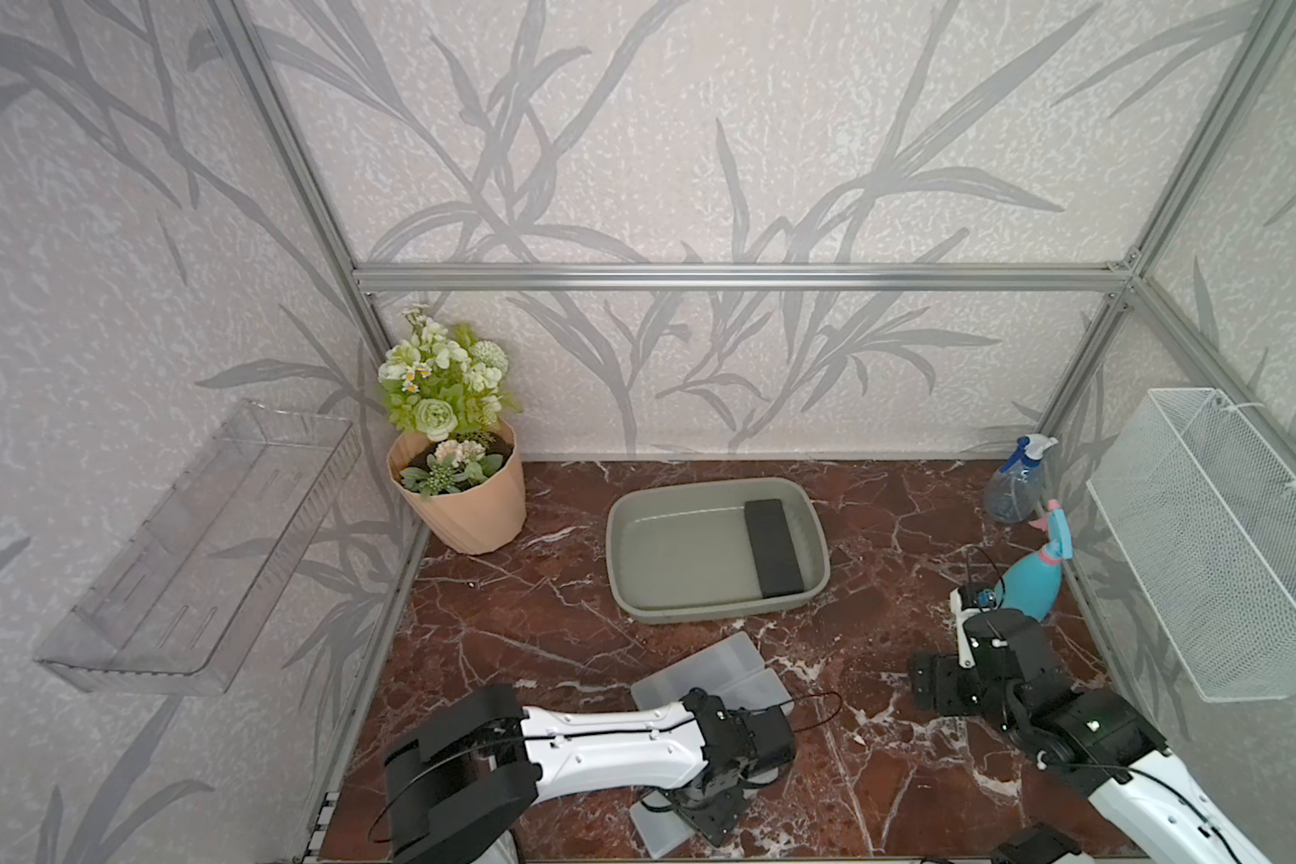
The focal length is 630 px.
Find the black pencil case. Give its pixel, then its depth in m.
(772, 544), 1.093 m
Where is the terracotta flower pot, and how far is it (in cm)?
(477, 519), 97.9 cm
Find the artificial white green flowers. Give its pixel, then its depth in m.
(443, 390), 0.924 m
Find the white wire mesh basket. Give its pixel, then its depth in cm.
(1264, 601), 61.9 cm
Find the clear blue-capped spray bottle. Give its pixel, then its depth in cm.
(1011, 495), 116.4 cm
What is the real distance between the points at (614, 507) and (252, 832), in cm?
64.7
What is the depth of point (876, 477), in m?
1.214
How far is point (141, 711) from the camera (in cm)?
63.4
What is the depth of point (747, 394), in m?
1.164
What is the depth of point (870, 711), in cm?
90.9
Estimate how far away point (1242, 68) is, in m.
0.751
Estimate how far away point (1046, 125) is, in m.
0.829
